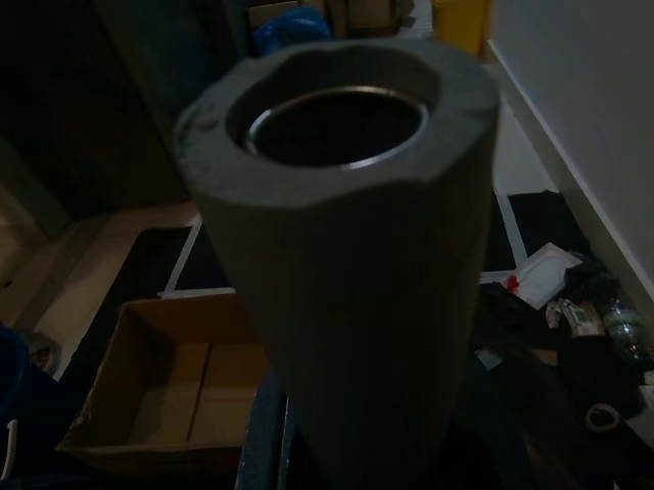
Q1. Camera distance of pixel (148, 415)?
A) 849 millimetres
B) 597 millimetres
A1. A) 849 millimetres

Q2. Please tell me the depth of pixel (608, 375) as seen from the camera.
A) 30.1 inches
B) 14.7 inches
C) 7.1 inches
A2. A) 30.1 inches

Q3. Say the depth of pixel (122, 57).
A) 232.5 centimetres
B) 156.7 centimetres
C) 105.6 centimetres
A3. C) 105.6 centimetres

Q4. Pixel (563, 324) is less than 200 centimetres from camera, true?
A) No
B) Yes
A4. B) Yes

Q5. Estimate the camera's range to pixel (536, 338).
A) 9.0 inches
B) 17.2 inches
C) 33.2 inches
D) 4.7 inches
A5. C) 33.2 inches

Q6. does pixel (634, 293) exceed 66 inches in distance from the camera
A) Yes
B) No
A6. B) No

